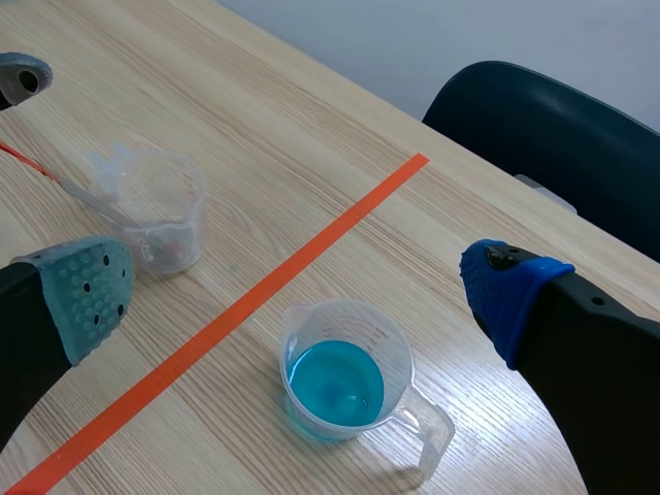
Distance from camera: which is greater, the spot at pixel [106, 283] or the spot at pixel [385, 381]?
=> the spot at pixel [385, 381]
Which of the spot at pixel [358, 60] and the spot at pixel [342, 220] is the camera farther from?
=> the spot at pixel [358, 60]
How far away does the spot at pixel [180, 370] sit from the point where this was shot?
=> approximately 0.336 m
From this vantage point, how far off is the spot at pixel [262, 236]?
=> approximately 0.431 m
